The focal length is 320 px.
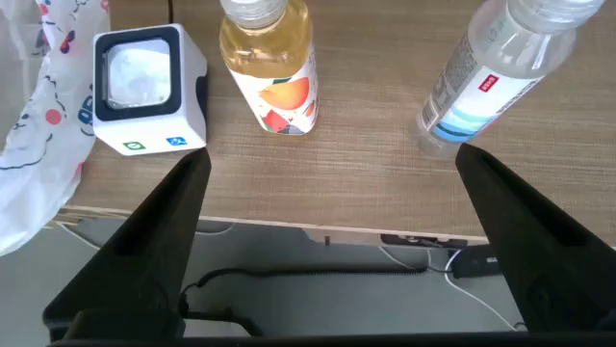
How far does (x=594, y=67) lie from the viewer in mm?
332

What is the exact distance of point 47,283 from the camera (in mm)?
1035

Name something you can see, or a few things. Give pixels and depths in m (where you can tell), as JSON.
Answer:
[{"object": "shopping bag", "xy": [39, 145], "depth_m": 0.274}, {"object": "yellow drink bottle", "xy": [274, 66], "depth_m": 0.210}, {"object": "clear water bottle", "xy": [500, 66]}, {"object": "scanner", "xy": [144, 87], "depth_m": 0.297}]

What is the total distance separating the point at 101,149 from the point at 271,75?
0.802ft

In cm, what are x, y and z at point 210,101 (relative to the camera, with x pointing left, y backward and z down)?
(10.7, -35.3, -7.9)

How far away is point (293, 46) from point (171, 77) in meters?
0.149

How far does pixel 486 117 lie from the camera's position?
0.727 feet

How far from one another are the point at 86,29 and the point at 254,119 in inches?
7.38

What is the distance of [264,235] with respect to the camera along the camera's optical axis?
101.7cm

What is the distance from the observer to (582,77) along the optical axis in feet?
1.081

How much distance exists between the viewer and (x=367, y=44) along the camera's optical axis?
360 mm

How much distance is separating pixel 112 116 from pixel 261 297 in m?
0.808

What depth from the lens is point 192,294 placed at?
3.220 ft

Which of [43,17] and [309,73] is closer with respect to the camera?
[309,73]

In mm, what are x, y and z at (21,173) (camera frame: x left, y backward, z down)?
(245, -267, 2)

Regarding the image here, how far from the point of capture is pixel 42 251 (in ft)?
3.510

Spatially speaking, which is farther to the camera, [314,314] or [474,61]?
[314,314]

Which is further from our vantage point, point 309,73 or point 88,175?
point 88,175
